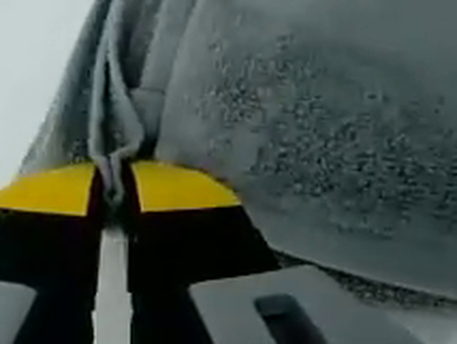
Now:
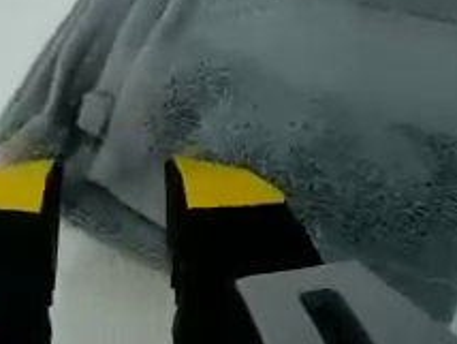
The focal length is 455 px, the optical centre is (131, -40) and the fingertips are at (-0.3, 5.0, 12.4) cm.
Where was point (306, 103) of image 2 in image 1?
[379, 72]
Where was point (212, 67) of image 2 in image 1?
[269, 42]
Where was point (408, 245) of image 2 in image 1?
out of view
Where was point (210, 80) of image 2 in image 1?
[268, 57]
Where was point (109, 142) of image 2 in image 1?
[166, 131]
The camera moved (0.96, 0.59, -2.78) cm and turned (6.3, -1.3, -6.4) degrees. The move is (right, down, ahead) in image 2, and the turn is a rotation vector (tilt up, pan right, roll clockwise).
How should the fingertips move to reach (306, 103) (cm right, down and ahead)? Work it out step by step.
In image 1: (379, 72)
Lens distortion: too large to triangulate
Estimated depth ≈ 12.9 cm
Right of the camera ≈ 5.5 cm
Down from the camera ≈ 4.4 cm
From the fingertips = (right, down, depth) - fingertips = (5.5, 4.4, 12.9) - (-0.3, 5.0, 12.4) = (5.8, -0.6, 0.5) cm
Is that point where the fingertips would close? no
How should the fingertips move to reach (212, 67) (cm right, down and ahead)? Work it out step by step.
In image 1: (269, 42)
Lens distortion: small
Without the rotation = (269, 42) rotated by (-6.3, 1.3, 6.4) degrees = (271, 112)
Shift in x = 271 - 212 = 59 px
Pixels from centre = 271 - 131 = 140 px
Depth = (focal length · move right - pixels from centre · move ahead) / shift = (455 · 0.96 - 140 · (-2.78)) / 59 = (436.8 - (-389.2)) / 59 = 826 / 59 = 14.0 cm
Right of the camera ≈ 2.6 cm
Down from the camera ≈ 3.4 cm
From the fingertips = (right, down, depth) - fingertips = (2.6, 3.4, 14.0) - (-0.3, 5.0, 12.4) = (2.9, -1.6, 1.6) cm
Is that point where the fingertips would close? no
